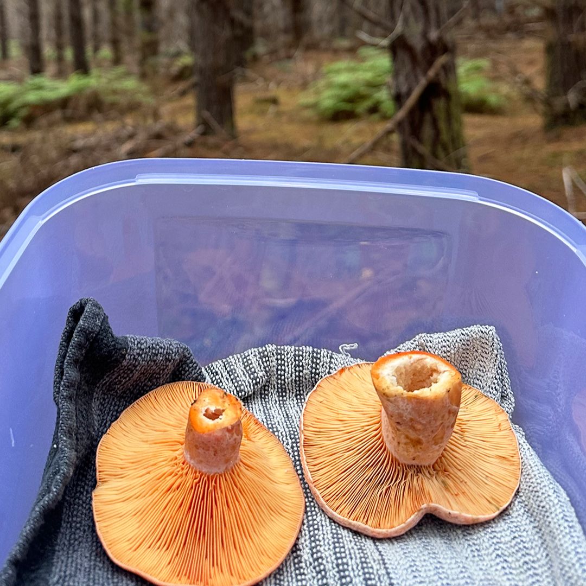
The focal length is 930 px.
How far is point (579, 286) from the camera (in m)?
0.394
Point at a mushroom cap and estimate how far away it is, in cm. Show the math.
Position in the image: (396, 484)
Edges: (300, 441), (518, 481)
Span in pixels = √((518 - 300)² + (481 - 441)²) = 222 px
Actual span ≈ 9.2 cm
Depth = focal length × actual span / span in pixels = 930 × 9.2 / 222 = 38.5 cm
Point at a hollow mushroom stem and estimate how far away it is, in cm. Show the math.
Position in the image: (417, 404)
Edges: (412, 351), (422, 465)
Span in pixels = √((422 - 412)² + (465 - 351)²) = 114 px
Actual span ≈ 4.4 cm
Depth = focal length × actual span / span in pixels = 930 × 4.4 / 114 = 35.9 cm
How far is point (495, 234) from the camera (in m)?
0.434
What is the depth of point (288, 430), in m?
0.420
